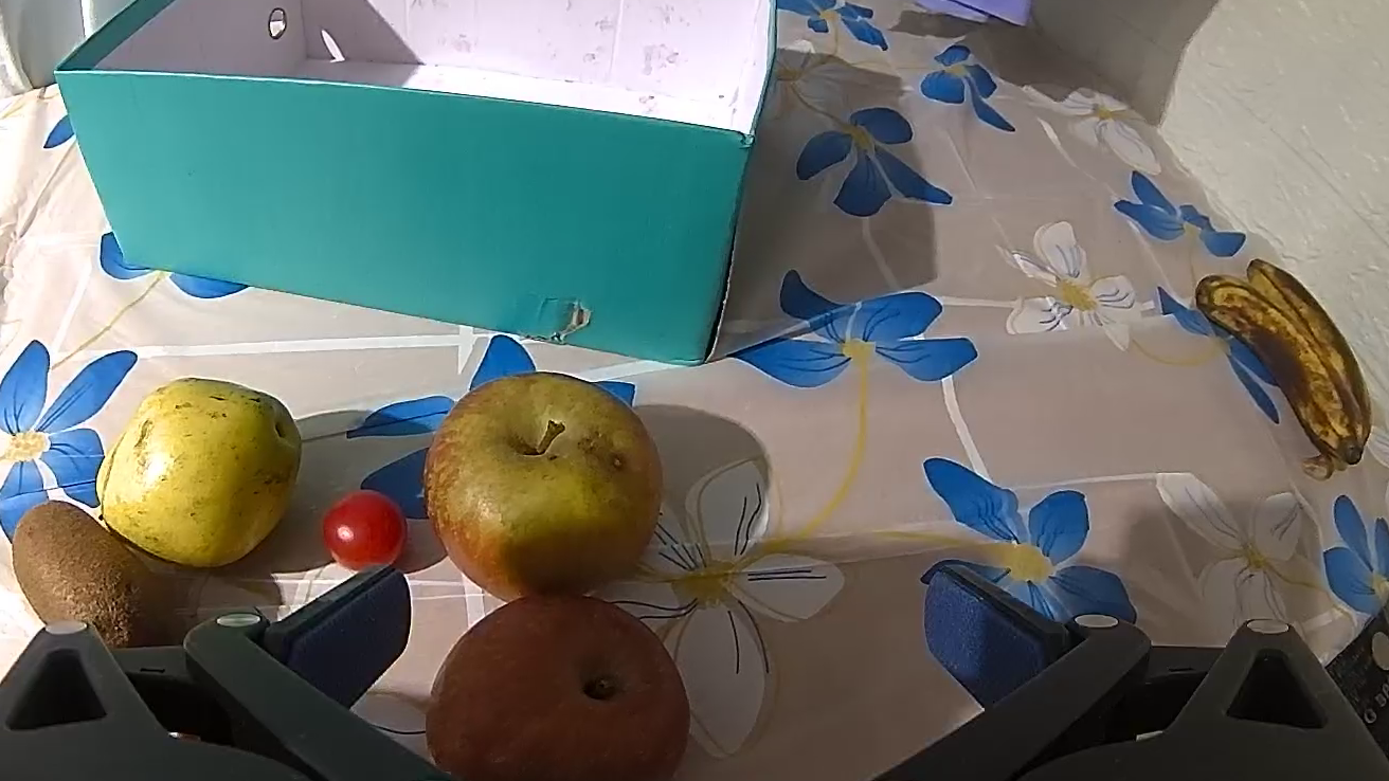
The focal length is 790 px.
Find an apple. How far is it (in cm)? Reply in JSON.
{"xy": [539, 466], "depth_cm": 21.1}
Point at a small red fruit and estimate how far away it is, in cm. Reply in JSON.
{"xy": [363, 528], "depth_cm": 23.3}
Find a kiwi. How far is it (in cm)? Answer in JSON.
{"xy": [74, 570], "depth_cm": 18.2}
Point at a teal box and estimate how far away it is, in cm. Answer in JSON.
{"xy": [492, 117], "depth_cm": 23.3}
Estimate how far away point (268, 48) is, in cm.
39.6
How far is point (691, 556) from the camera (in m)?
0.262
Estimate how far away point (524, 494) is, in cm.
20.6
